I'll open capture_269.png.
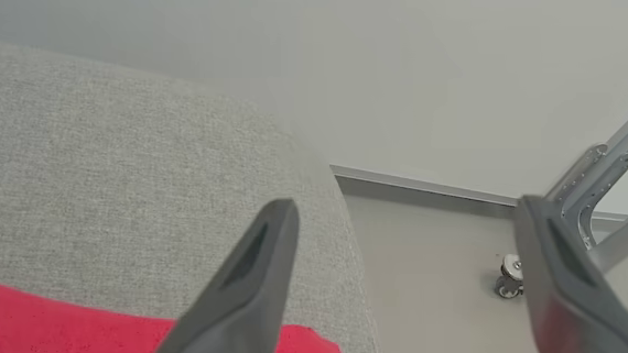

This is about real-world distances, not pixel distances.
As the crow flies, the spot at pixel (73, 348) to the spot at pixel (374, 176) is 68.0 cm.
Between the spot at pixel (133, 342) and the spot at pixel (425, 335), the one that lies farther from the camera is the spot at pixel (425, 335).
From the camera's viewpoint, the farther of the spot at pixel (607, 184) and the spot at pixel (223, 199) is the spot at pixel (607, 184).
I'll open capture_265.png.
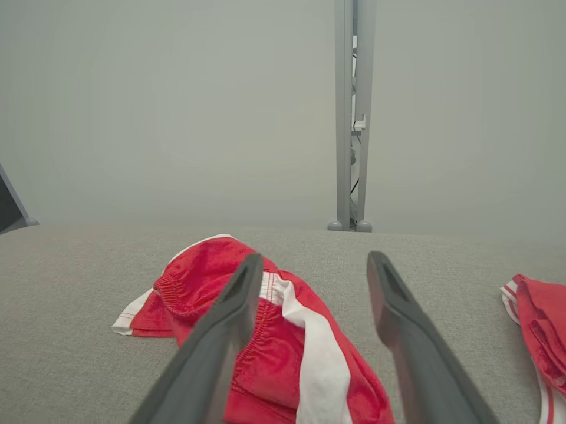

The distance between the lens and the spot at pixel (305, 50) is 60.3 cm.
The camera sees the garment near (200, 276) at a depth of 30.1 cm.
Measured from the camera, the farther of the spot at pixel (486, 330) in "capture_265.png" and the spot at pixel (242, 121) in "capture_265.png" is the spot at pixel (242, 121) in "capture_265.png".
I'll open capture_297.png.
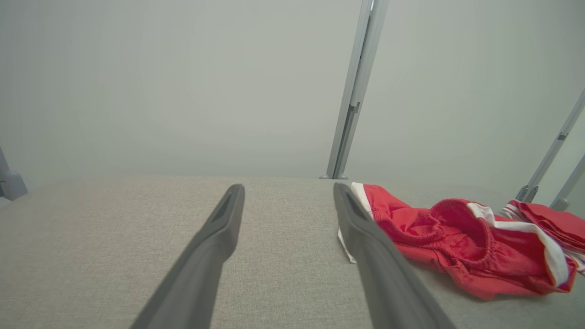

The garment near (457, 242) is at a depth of 26.5 cm.
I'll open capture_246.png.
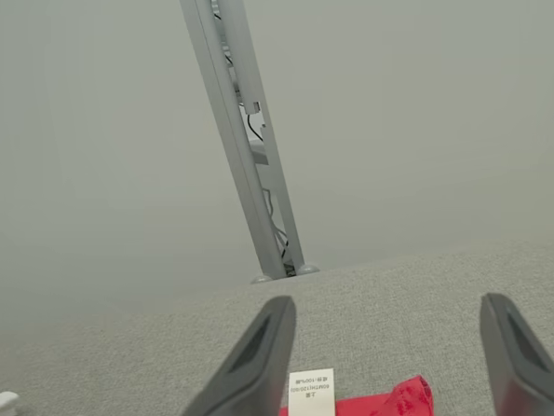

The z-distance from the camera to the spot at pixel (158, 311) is 45.2 cm.
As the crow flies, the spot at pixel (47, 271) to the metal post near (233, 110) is 37.5 cm.
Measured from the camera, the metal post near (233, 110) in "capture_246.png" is 69.3 cm away.
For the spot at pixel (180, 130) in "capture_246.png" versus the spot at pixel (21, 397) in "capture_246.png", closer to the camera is the spot at pixel (21, 397) in "capture_246.png".
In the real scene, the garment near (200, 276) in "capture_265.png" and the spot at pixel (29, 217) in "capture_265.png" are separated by 97.2 cm, point to point.
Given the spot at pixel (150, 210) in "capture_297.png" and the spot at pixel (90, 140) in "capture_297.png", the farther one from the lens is the spot at pixel (90, 140) in "capture_297.png".
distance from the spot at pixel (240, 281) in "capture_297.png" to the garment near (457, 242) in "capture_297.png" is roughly 25.6 cm
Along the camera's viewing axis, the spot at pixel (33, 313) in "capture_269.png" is 18.0 cm out.
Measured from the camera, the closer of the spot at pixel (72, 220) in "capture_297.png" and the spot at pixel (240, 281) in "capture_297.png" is the spot at pixel (240, 281) in "capture_297.png".
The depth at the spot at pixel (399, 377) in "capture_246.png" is 26.2 cm.
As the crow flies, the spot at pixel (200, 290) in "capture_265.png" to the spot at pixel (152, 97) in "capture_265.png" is 59.1 cm.
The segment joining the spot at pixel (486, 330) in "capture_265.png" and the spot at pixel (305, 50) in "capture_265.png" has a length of 57.8 cm.
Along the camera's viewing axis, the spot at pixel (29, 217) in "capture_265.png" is 96.6 cm out.
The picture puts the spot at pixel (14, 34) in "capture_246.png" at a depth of 67.2 cm.
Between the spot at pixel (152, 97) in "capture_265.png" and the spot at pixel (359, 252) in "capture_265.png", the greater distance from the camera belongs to the spot at pixel (152, 97) in "capture_265.png".
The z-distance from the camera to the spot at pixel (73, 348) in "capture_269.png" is 17.8 cm.
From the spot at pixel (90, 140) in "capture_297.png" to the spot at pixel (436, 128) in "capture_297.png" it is 110.2 cm.
